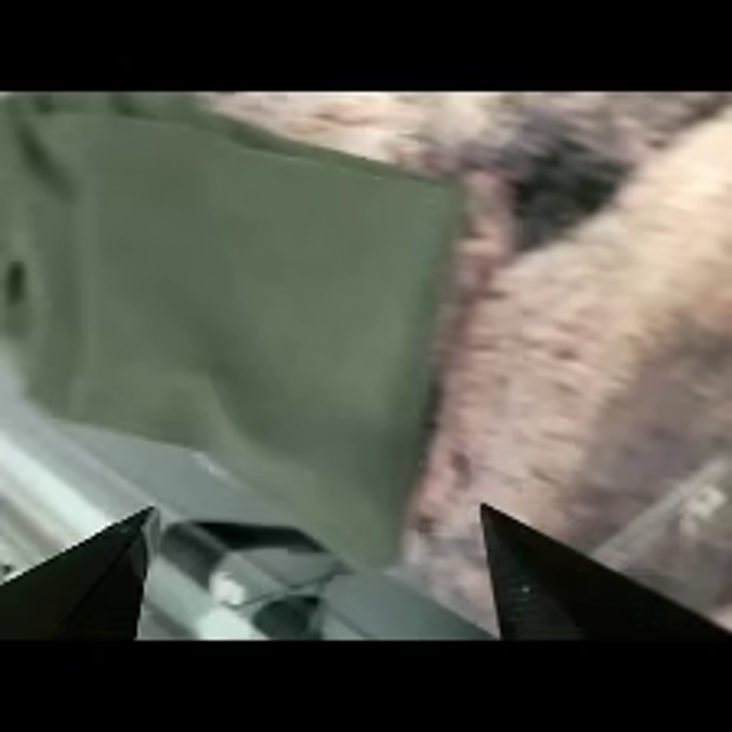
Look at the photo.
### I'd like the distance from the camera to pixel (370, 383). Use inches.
The camera is 11.6in from pixel (370, 383).

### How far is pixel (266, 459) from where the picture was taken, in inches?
About 13.6in from the camera.

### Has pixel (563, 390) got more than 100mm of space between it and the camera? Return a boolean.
true

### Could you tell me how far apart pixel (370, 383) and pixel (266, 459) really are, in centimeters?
roughly 7.5cm

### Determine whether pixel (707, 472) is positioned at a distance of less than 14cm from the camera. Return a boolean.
false

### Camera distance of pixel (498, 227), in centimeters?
Roughly 24.5cm.

